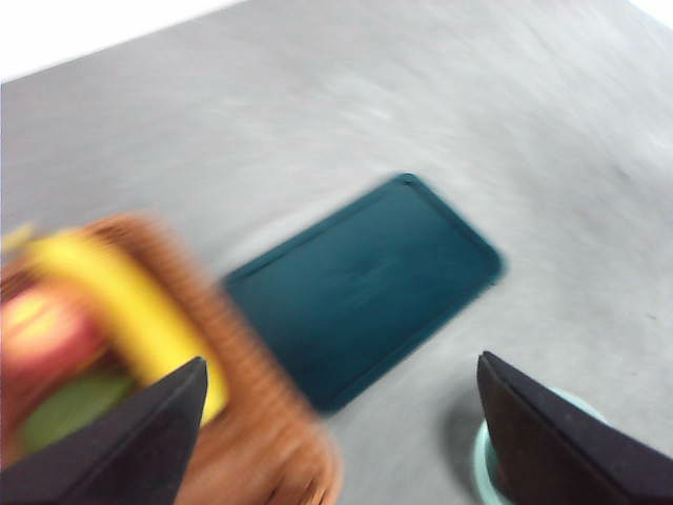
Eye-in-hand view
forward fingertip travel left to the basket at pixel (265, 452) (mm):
183
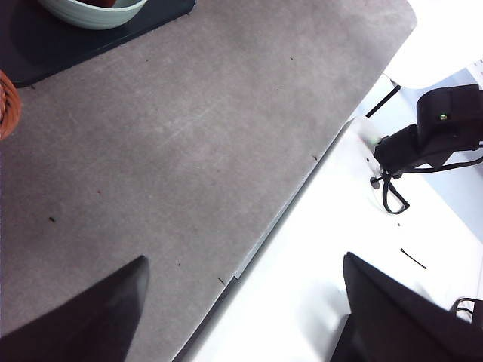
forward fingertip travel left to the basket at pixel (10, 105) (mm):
131
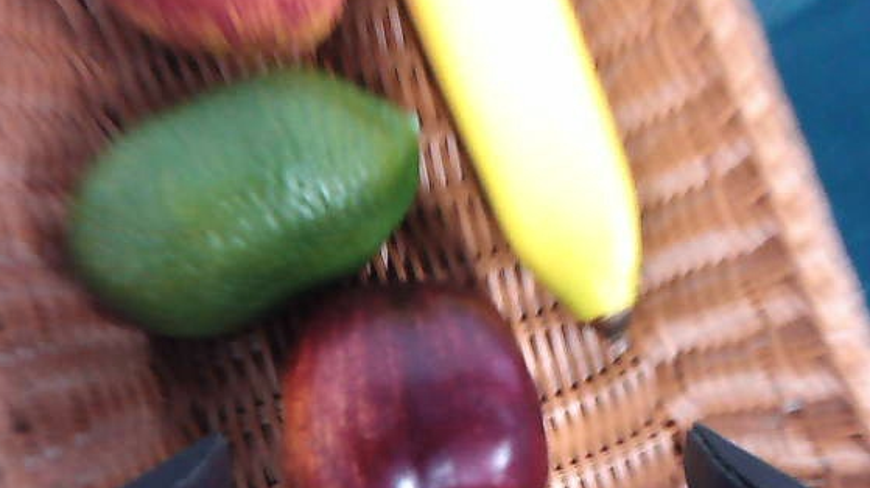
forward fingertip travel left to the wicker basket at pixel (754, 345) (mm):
61
